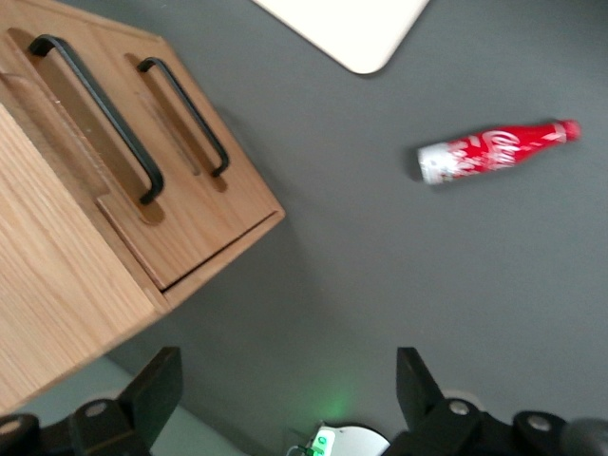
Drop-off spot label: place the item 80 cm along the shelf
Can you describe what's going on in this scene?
A wooden cabinet with two black handles stands on a grey surface, with a red and white bottle lying on its side nearby. Part of a pale, round-cornered object shows at the top, and a white object with a green glow is at the bottom. Black gripper fingers reach in from the lower edge.
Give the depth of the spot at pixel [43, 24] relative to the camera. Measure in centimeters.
35.7 centimetres.
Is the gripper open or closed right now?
It's open.
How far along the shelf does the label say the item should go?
80 cm
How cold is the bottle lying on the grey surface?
I can't tell its temperature from a photo.
